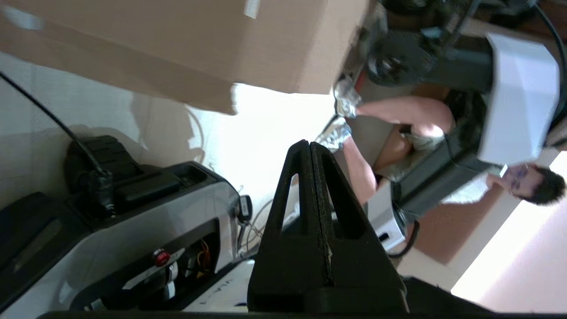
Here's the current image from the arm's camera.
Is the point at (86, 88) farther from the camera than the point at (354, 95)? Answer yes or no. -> no
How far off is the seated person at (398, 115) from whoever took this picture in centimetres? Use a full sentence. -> The camera is separated from the seated person at (398, 115) by 123.5 centimeters.
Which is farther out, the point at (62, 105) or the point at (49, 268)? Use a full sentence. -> Of the point at (62, 105) and the point at (49, 268), the camera is farther from the point at (62, 105).
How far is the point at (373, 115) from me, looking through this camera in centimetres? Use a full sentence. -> Along the camera's viewing axis, the point at (373, 115) is 135.3 centimeters out.
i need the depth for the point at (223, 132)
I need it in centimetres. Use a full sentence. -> The point at (223, 132) has a depth from the camera of 89.3 centimeters.
